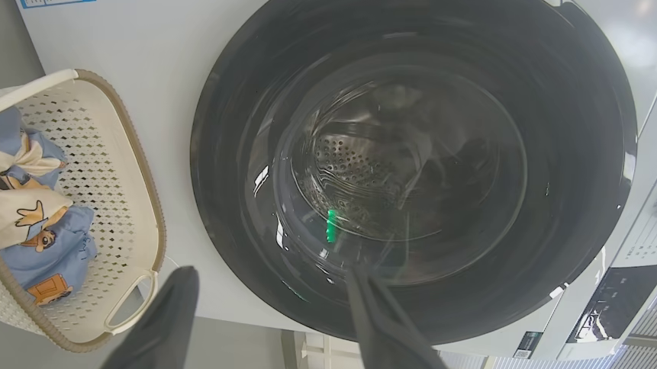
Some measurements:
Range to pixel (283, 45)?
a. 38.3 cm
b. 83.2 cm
a
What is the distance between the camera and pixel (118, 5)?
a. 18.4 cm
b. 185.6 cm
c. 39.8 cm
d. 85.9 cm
c
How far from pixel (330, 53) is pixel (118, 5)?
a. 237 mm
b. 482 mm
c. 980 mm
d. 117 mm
a
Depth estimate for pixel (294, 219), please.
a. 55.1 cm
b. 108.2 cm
a
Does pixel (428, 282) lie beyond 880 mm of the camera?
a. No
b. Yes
a
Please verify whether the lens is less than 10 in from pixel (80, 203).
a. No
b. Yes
a
